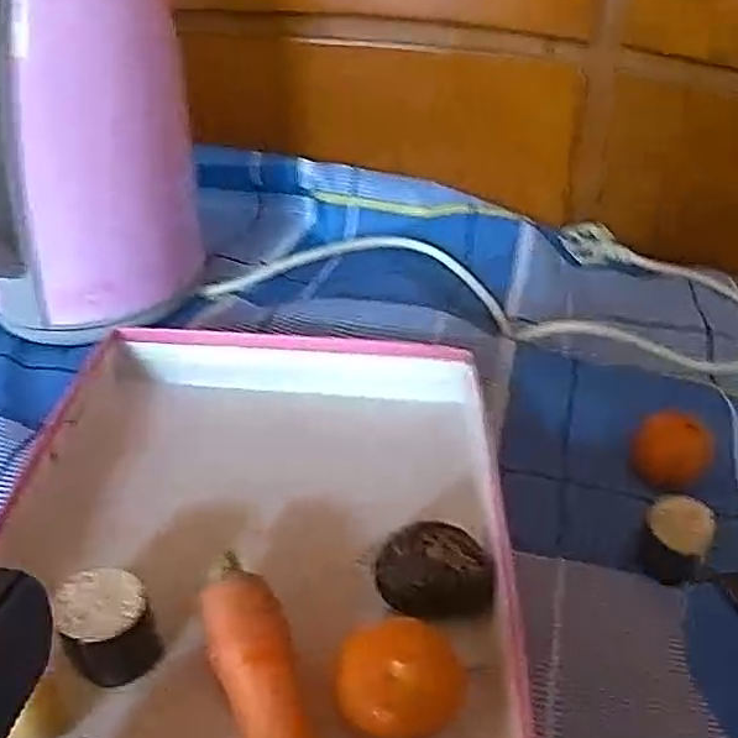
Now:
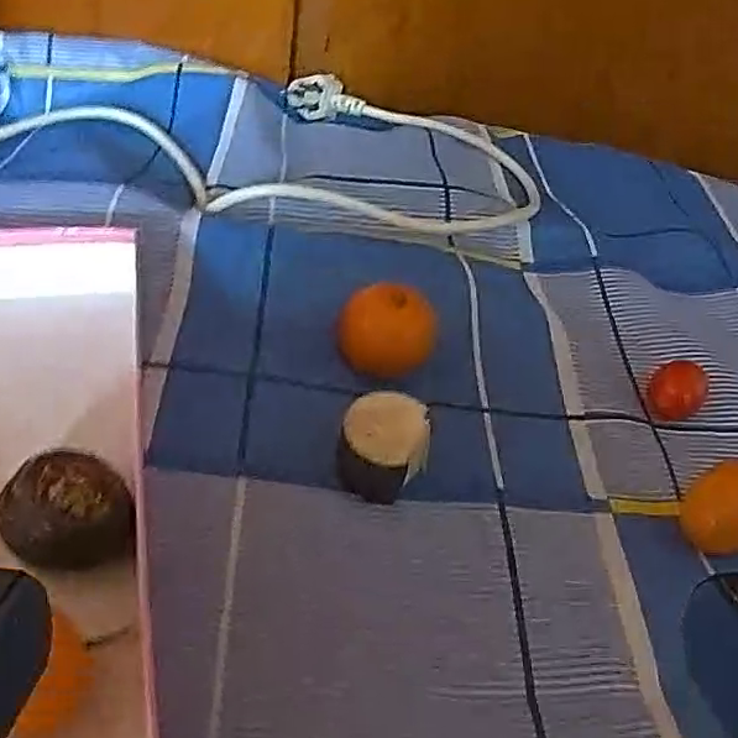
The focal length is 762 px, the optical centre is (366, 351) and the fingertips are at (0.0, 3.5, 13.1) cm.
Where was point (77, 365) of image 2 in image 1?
[430, 456]
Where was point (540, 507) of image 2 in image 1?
out of view
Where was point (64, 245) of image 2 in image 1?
[411, 358]
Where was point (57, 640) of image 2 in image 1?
[439, 669]
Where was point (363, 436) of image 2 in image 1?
[667, 530]
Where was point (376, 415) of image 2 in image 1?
[675, 515]
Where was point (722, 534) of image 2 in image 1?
out of view
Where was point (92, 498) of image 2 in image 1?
[466, 560]
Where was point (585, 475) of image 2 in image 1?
out of view
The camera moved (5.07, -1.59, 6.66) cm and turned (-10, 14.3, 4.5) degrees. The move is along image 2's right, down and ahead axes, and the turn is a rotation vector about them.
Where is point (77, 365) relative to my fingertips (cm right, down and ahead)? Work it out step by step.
In image 1: (430, 456)
Lens distortion: too large to triangulate
Estimated depth ≈ 27.7 cm
Right of the camera ≈ -11.1 cm
Down from the camera ≈ 0.5 cm
Offset = (right, down, depth) − fingertips = (-11.1, 0.5, 27.7) − (0.0, 3.5, 13.1) = (-11.1, -3.0, 14.6) cm
Between the fingers? no
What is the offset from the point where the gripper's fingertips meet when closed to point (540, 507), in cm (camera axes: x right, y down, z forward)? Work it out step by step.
In image 1: out of view, so can't triangulate
Estimated depth ≈ 27.1 cm
Right of the camera ≈ 6.4 cm
Down from the camera ≈ 5.7 cm
Offset = (right, down, depth) − fingertips = (6.4, 5.7, 27.1) − (0.0, 3.5, 13.1) = (6.4, 2.2, 14.0) cm
Between the fingers? no
